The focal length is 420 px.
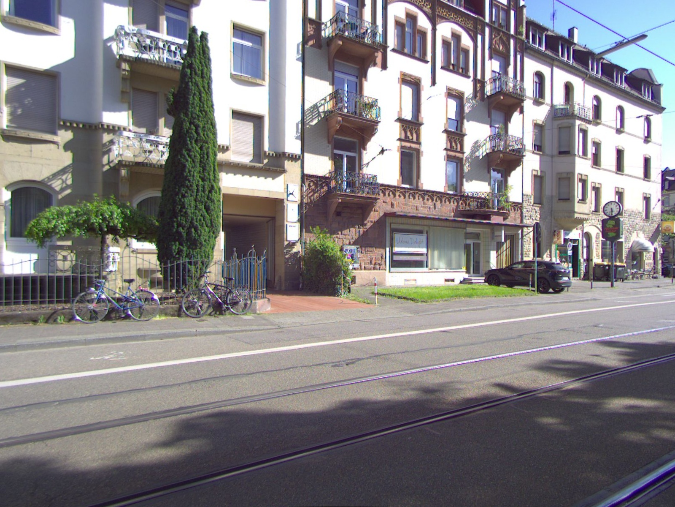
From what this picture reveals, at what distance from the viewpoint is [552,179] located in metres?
29.3

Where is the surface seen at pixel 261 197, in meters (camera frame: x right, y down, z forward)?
(-3.37, -2.42, 18.58)

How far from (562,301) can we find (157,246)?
14586 millimetres

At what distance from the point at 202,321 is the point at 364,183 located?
13.0 m

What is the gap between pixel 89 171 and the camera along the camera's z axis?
14.6 metres

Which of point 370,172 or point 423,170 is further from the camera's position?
point 423,170

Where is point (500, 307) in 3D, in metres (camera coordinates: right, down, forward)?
(5.32, 1.70, 13.47)

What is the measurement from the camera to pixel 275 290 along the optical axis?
16445 millimetres

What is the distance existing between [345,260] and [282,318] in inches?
255

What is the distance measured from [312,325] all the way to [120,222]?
560cm

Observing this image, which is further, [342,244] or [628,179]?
[628,179]

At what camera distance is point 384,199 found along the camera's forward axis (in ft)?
70.6

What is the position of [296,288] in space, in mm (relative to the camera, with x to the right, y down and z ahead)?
(-1725, 1428, 17419)

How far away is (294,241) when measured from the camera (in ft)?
60.7

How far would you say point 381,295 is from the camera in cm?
1572

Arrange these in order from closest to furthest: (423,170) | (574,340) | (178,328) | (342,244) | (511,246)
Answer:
(574,340)
(178,328)
(342,244)
(423,170)
(511,246)

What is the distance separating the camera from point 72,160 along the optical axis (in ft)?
47.0

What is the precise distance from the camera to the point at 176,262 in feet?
35.6

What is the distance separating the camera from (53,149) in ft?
46.1

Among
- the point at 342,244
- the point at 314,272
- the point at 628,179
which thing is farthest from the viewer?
the point at 628,179

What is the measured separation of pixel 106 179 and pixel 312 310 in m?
8.79

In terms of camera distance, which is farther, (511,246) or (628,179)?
(628,179)

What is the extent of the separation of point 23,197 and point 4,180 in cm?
89
